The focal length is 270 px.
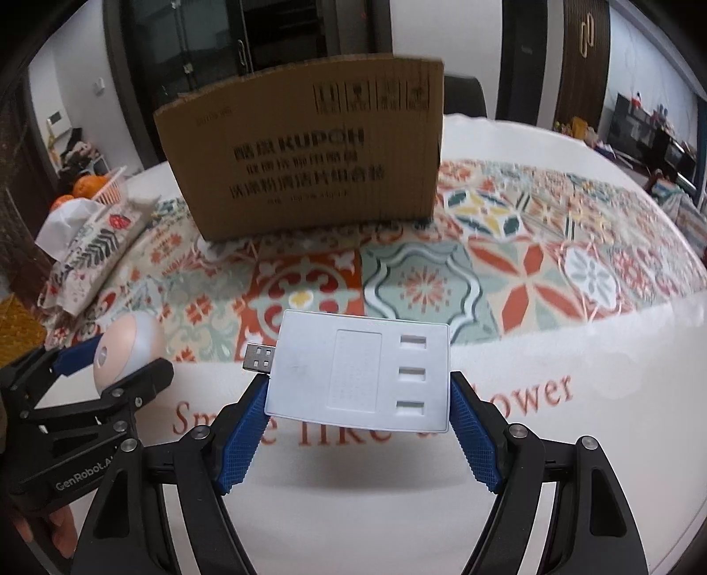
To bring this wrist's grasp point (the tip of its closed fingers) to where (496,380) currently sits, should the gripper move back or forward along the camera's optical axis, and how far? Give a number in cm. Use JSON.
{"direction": "forward", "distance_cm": 2.2}

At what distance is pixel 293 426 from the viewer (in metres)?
0.144

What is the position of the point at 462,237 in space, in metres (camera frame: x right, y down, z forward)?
(0.096, -0.062, 0.231)

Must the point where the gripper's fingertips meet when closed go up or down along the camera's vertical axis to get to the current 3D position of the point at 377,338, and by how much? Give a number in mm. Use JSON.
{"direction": "up", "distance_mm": 22}

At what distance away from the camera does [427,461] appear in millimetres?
127

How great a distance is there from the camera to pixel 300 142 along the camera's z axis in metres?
0.177

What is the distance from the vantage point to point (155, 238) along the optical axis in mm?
284

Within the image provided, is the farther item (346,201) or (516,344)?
(346,201)

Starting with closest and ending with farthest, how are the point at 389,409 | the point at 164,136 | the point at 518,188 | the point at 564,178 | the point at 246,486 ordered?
the point at 389,409 < the point at 246,486 < the point at 164,136 < the point at 518,188 < the point at 564,178

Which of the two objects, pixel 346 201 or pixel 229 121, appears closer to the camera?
pixel 229 121

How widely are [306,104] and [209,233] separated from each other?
16.0cm

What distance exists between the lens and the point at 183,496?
4.4cm

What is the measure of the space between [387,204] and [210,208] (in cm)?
16.5

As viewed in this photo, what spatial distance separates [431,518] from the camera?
0.107 metres

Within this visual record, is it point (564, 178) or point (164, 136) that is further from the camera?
point (564, 178)

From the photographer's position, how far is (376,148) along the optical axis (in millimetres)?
184

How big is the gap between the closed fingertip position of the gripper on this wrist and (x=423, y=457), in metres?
0.058

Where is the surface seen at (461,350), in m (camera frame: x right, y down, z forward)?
(0.067, 0.030, 0.166)

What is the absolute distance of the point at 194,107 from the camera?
0.138 m

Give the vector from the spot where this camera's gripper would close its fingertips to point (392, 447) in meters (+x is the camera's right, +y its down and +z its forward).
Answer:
(0.018, 0.042, 0.005)

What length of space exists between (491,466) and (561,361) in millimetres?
140

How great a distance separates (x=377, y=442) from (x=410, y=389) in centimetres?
5.5

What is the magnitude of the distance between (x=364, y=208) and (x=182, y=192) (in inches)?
6.78

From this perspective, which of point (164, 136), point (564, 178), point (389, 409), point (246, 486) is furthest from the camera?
point (564, 178)

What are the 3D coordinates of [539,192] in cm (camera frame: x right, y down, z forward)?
(24.7, -15.3, 28.7)

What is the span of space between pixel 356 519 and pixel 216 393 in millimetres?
118

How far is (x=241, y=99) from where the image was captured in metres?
0.142
